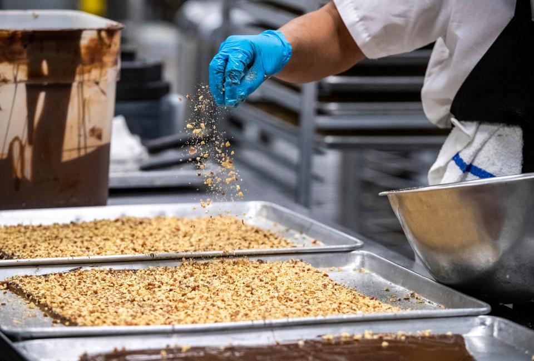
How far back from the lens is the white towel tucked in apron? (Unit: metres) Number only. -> 1.53
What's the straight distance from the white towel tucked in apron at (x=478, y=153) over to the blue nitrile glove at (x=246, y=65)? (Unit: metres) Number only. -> 0.35
